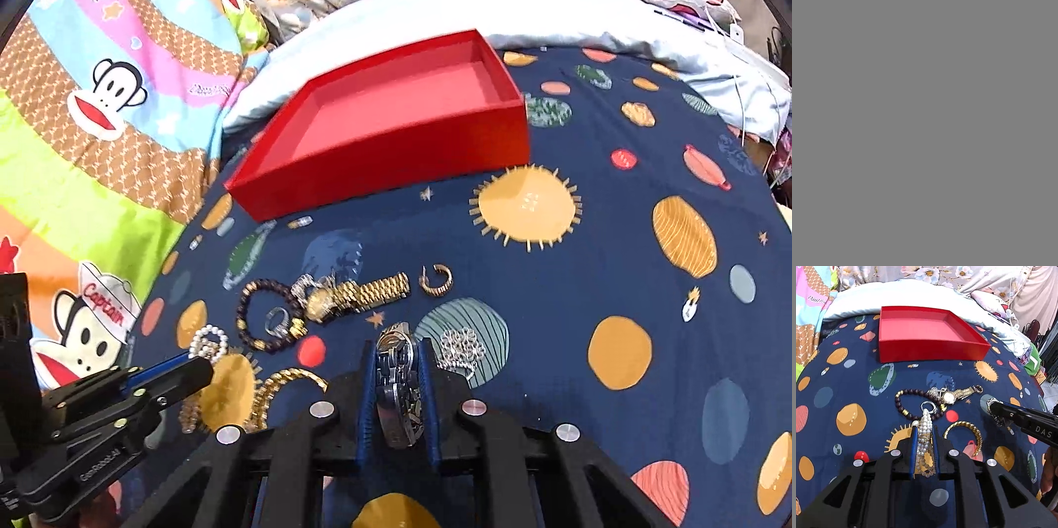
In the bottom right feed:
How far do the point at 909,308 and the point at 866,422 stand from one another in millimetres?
375

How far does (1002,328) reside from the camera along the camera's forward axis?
20.73 inches

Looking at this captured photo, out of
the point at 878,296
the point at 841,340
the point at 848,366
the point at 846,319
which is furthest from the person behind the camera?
the point at 878,296

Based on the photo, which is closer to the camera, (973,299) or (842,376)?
(842,376)

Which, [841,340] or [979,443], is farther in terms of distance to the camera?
[841,340]

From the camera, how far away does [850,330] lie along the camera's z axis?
27.4 cm

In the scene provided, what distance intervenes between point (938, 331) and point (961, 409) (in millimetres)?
255

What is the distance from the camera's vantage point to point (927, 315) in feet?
1.192

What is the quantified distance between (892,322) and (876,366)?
210mm

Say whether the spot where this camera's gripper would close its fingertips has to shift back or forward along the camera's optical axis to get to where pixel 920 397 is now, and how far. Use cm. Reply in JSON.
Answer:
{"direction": "forward", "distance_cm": 5.9}

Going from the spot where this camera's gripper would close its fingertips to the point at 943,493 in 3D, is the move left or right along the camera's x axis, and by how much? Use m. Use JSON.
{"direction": "right", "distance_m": 0.024}

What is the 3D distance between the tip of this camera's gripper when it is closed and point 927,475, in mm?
51

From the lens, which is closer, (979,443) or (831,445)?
(831,445)

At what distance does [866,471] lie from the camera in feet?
0.201

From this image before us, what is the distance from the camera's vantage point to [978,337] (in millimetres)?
278

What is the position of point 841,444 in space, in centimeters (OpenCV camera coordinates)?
(-10.9, 6.1, 12.3)

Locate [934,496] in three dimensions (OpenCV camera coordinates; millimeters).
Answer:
(9, 119, 113)

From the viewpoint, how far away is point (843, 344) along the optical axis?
0.230 metres

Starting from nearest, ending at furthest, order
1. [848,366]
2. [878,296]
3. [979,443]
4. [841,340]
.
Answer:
1. [979,443]
2. [848,366]
3. [841,340]
4. [878,296]

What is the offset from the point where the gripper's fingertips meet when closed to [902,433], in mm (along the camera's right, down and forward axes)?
(-28, 12, 23)

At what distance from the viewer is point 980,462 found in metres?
0.071

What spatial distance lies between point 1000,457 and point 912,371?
20.9cm

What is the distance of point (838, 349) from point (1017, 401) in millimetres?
434

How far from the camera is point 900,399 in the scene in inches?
7.09

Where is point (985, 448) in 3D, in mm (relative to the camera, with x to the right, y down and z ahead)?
(90, 77, 162)

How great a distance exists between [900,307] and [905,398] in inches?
12.97

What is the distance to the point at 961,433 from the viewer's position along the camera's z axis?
16.9 cm
